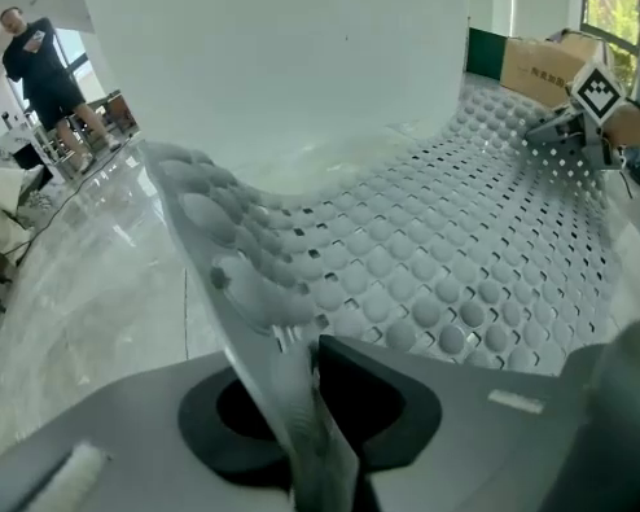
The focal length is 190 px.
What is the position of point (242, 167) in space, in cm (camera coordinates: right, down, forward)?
(-13.2, -15.1, 29.9)

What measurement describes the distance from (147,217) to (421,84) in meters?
0.597

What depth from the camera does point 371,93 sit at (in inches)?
11.49

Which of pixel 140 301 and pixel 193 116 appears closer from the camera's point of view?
pixel 140 301

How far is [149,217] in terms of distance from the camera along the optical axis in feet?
0.837

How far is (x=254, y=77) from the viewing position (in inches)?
8.24

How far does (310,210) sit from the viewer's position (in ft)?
0.631

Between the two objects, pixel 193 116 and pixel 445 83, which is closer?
pixel 193 116

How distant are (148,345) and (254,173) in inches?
10.60

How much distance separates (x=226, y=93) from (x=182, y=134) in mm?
92

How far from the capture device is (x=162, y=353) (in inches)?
5.28

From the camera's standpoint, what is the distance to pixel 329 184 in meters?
0.238

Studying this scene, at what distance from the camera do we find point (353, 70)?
24.9 cm

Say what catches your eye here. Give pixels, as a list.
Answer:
- white bathtub wall (271,42)

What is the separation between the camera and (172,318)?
0.502ft

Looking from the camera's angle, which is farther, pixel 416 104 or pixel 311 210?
pixel 416 104

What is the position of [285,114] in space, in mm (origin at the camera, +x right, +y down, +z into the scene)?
(-54, -232, 272)

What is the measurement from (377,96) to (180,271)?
0.432 m
